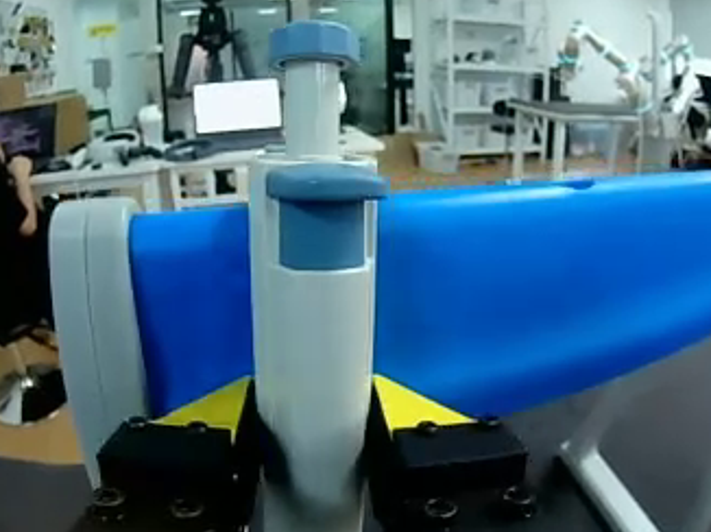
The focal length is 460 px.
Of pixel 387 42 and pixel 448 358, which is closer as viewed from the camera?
pixel 448 358

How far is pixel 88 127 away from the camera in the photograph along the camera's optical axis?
2.996 meters

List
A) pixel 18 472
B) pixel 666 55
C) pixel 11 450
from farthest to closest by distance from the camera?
pixel 666 55, pixel 11 450, pixel 18 472

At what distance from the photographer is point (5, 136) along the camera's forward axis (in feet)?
4.721

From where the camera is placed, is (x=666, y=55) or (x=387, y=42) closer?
(x=666, y=55)

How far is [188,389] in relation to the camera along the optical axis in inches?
4.35

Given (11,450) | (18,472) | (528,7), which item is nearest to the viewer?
(18,472)

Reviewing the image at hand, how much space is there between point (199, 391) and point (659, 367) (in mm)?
513

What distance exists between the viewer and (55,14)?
3727 mm

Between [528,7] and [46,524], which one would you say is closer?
[46,524]

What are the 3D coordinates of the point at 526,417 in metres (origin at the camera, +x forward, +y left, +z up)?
(0.397, -0.160, -0.144)

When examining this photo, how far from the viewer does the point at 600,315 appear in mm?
136

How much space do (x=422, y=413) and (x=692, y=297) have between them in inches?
5.19

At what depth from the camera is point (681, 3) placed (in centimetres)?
412.2

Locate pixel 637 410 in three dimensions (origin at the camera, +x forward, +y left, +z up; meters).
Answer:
(0.385, -0.282, -0.152)

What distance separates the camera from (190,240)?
106 mm

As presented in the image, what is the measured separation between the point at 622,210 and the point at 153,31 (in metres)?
5.840

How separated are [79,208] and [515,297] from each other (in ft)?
0.389

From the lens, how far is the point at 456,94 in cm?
427.7

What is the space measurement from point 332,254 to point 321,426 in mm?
37

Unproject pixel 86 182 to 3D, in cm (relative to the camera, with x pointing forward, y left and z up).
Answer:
(133.1, 88.8, 26.0)

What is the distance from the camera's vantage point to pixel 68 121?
106.52 inches

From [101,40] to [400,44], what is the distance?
3.780 meters
